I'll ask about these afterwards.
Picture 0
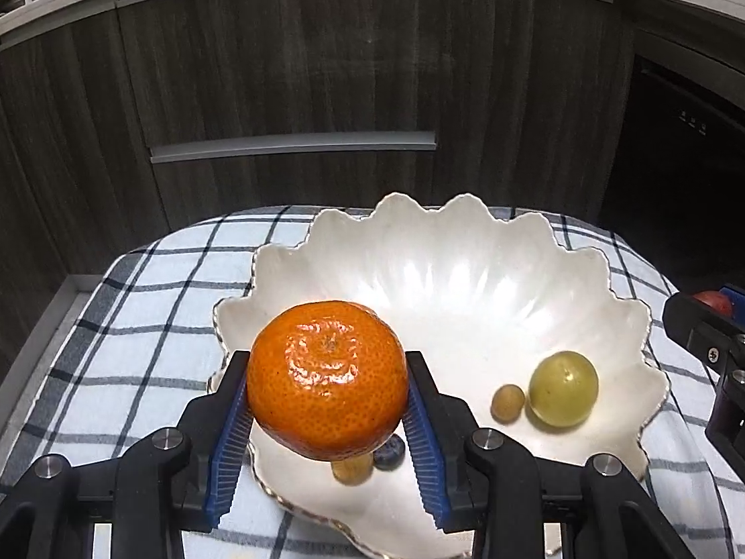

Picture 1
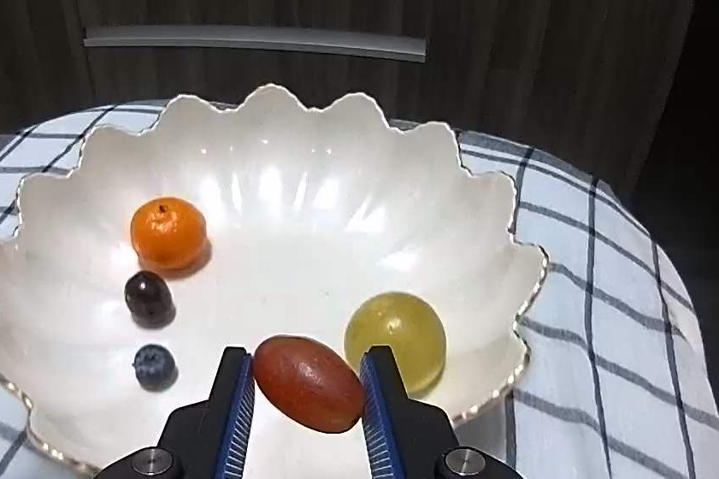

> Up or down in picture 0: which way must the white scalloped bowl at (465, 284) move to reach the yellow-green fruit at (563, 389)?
down
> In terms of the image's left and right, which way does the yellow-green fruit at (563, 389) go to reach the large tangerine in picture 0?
left
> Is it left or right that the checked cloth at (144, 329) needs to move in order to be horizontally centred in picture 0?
right
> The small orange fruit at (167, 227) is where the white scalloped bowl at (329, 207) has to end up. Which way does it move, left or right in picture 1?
left
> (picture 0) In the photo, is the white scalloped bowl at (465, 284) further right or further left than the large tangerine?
right
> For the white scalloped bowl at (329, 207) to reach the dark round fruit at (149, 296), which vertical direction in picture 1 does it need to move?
down
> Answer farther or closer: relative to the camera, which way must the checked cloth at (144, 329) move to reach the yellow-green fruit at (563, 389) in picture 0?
closer
